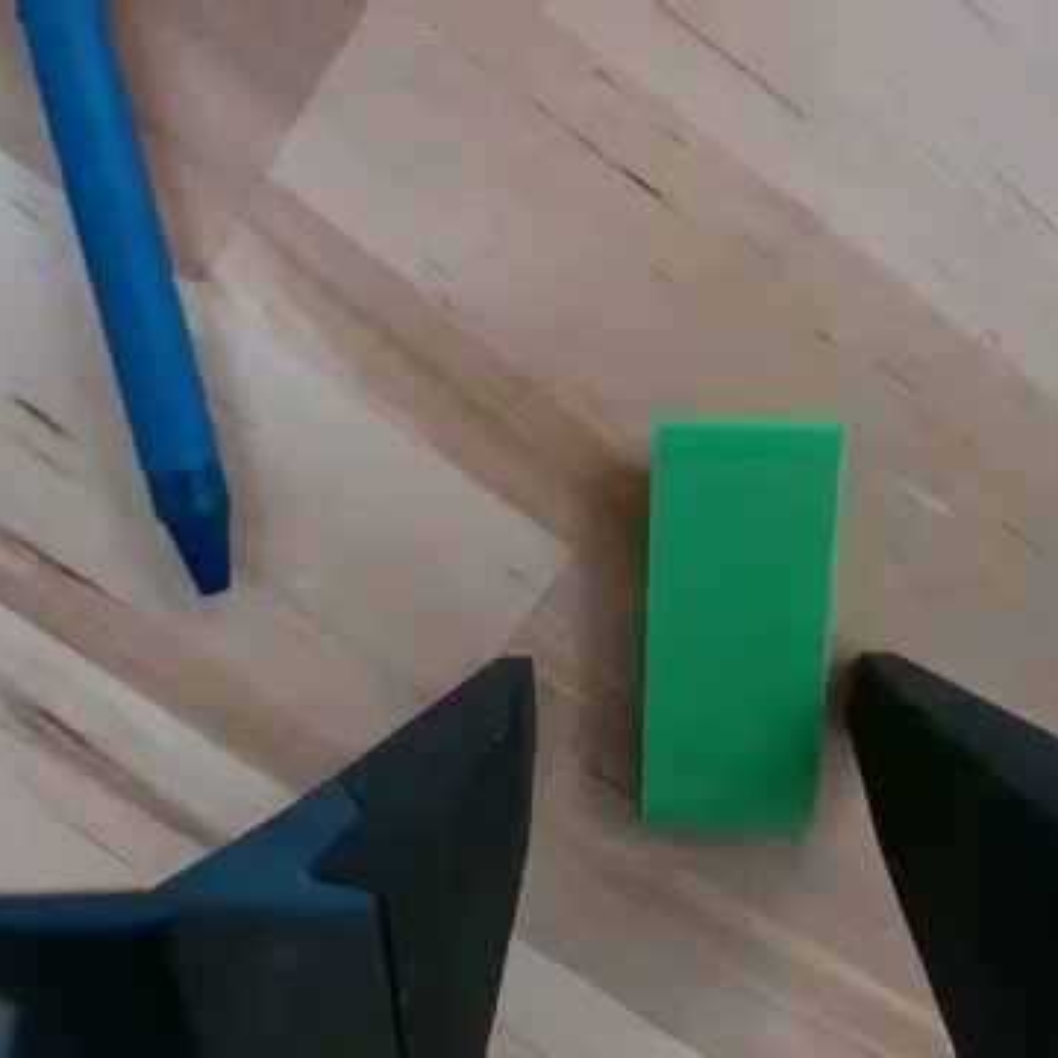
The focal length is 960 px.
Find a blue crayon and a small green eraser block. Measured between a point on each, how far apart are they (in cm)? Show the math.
Blue crayon: at (116, 177), depth ≈ 8.9 cm
Small green eraser block: at (750, 474), depth ≈ 8.8 cm
Difference in the image plane ≈ 6.6 cm
Depth difference = 8.9 - 8.8 = 0.1 cm
Distance = sqrt(difference in the image plane^2 + depth difference^2) = sqrt(6.6^2 + 0.1^2) = 6.6 cm
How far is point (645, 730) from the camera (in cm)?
9.4
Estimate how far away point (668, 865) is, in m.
0.107
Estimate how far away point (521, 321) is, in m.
0.095
